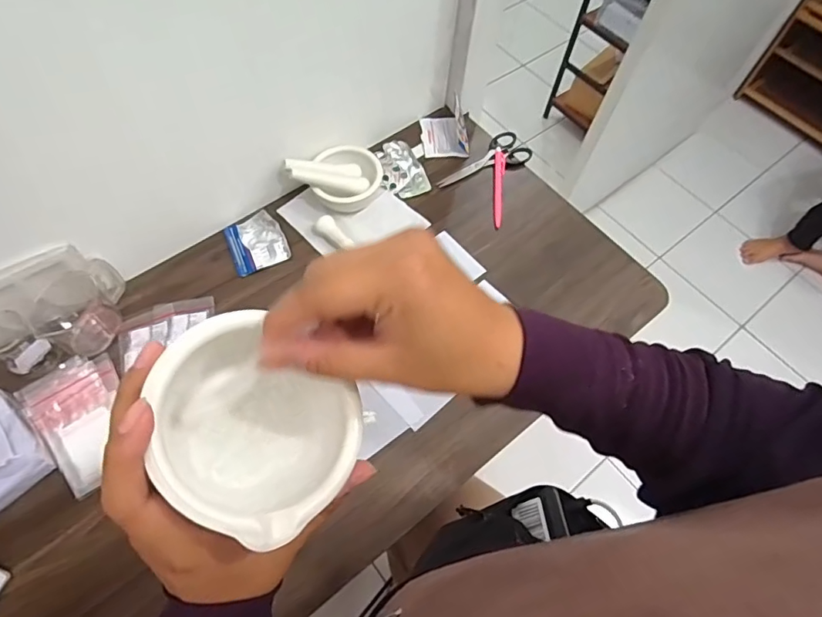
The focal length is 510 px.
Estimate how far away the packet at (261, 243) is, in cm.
67.9
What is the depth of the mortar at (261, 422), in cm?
25.5
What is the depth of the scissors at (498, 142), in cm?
75.6
